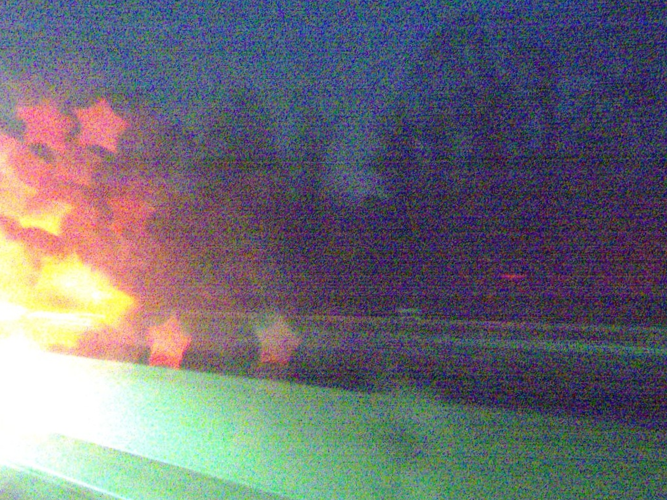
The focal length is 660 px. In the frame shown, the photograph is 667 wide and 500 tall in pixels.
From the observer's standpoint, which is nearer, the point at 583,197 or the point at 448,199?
the point at 583,197

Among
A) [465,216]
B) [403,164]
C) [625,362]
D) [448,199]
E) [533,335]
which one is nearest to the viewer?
[625,362]

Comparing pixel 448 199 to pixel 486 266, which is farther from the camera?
pixel 448 199

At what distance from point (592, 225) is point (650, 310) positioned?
25.5 ft

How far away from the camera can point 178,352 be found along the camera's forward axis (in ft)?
60.9

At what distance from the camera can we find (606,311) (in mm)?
35582

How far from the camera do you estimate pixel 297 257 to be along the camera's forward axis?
167 ft

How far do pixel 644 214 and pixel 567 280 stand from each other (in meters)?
14.2

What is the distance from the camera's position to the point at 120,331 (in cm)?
2188

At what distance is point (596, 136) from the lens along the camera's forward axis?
40.8 metres

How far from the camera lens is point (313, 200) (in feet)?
222

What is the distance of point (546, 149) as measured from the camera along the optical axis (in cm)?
6529

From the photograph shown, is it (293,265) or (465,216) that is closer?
(465,216)

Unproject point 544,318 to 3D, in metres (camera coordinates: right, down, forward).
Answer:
(11.62, 3.72, 36.78)

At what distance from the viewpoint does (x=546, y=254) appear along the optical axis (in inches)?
1620

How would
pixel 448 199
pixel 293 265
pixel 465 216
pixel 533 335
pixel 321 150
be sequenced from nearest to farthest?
pixel 533 335 → pixel 465 216 → pixel 448 199 → pixel 293 265 → pixel 321 150

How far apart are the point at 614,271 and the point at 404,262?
14132 millimetres

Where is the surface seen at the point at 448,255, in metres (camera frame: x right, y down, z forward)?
(7.02, 0.37, 40.86)

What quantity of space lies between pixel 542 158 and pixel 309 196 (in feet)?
75.9

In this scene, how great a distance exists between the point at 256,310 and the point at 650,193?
29965mm

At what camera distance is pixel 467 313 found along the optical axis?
130ft

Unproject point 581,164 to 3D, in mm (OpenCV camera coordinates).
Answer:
(14938, -5010, 40621)

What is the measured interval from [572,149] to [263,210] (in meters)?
38.0
